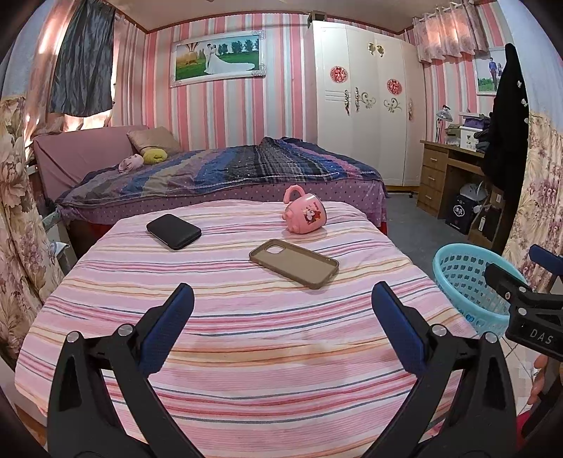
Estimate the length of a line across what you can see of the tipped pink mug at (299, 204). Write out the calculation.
Real span: about 10.7 cm
Edges: (290, 186), (312, 230)
Apparent span = sqrt((312 - 290)^2 + (230 - 186)^2) = 49 px
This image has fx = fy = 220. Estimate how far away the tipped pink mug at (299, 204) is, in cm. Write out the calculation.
Depth = focal length * real span / apparent span = 220 * 10.7 / 49 = 48.0 cm
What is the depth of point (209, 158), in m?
1.517
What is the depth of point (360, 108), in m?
2.155
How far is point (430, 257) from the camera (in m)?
1.195
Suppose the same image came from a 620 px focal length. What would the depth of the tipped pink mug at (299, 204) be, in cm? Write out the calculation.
Depth = focal length * real span / apparent span = 620 * 10.7 / 49 = 135.4 cm
